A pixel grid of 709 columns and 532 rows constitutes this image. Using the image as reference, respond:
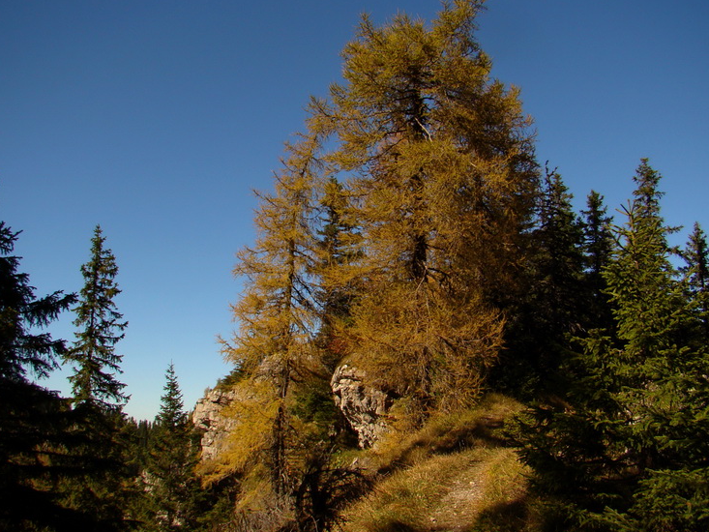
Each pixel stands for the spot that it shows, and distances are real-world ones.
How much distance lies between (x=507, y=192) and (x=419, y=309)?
16.1 ft

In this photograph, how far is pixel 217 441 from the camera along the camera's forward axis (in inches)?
1141

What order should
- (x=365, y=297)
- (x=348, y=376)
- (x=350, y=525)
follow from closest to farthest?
(x=350, y=525) < (x=365, y=297) < (x=348, y=376)

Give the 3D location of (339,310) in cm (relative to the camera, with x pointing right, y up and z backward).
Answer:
(-55, -183, -1569)

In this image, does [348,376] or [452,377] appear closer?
[452,377]

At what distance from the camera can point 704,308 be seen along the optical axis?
6.18m

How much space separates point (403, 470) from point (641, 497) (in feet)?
20.3

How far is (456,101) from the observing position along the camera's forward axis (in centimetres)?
1241

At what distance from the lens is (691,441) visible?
3.98 m

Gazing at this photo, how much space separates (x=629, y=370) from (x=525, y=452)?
1.87 meters

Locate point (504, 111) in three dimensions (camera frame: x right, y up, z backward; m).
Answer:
(5.22, 5.34, -13.09)

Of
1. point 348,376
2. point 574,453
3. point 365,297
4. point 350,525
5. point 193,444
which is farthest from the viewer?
point 193,444

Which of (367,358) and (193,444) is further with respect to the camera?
(193,444)

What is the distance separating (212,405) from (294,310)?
24.0 metres

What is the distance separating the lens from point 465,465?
9.39 m

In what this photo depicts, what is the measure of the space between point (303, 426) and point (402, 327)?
4.99 meters

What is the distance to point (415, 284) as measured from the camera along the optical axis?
11.8m

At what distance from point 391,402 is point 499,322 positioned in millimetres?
8370

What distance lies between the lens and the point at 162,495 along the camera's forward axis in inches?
802

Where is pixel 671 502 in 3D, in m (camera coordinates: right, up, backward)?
(3.47, -2.58, -3.96)

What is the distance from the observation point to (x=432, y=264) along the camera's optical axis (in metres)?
12.3

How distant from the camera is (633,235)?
18.2ft

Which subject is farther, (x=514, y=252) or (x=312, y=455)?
(x=514, y=252)
